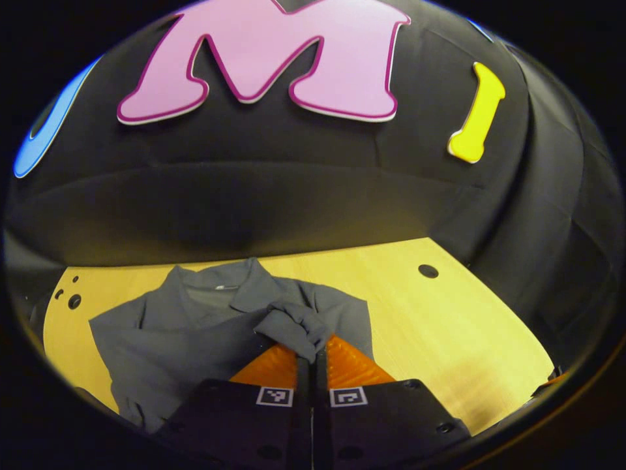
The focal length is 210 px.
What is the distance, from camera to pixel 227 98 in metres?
0.169

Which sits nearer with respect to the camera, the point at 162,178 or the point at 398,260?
the point at 162,178

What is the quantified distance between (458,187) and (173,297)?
65.3 cm

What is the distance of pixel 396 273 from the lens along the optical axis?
1.421 feet

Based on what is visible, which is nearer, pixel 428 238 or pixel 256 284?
pixel 256 284

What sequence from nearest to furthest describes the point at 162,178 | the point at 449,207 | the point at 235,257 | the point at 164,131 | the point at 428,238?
the point at 164,131 < the point at 162,178 < the point at 235,257 < the point at 449,207 < the point at 428,238

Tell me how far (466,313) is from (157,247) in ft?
2.118

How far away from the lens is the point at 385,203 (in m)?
0.370

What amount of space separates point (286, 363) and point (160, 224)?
304mm

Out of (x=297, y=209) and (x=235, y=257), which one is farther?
(x=235, y=257)

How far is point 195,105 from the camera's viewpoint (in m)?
0.161

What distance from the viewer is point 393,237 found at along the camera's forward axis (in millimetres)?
489

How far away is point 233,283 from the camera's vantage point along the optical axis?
35.1cm

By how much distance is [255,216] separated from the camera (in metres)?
0.317

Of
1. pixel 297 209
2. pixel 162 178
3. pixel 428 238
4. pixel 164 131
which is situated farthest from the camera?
pixel 428 238

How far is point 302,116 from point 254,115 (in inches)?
2.22

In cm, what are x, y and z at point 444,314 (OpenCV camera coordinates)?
(26.8, 18.3, 33.4)

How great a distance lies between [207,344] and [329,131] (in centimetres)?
37.3

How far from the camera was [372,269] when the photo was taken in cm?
43.4

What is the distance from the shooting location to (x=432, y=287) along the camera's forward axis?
1.314 feet

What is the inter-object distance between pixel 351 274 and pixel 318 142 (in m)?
0.294

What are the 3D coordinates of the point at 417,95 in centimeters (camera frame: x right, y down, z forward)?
(15.3, -23.4, 21.1)

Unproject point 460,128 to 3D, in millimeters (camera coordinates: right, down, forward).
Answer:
(273, -228, 266)
